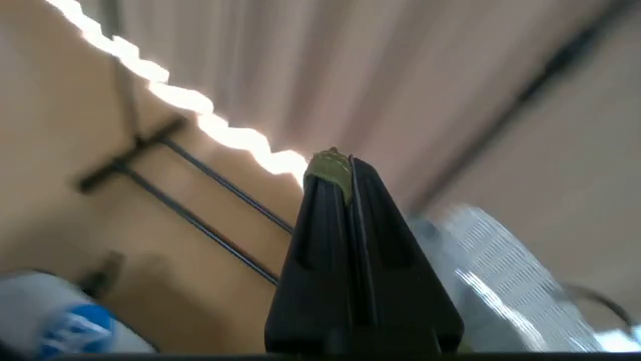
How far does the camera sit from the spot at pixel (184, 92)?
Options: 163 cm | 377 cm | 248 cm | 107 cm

107 cm

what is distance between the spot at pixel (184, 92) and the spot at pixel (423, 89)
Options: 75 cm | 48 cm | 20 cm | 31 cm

75 cm

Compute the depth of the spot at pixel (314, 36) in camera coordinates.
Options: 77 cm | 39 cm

77 cm

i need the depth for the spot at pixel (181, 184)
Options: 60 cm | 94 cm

94 cm

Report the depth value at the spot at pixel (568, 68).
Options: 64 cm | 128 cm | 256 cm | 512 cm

64 cm

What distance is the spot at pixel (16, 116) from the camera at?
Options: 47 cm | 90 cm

90 cm

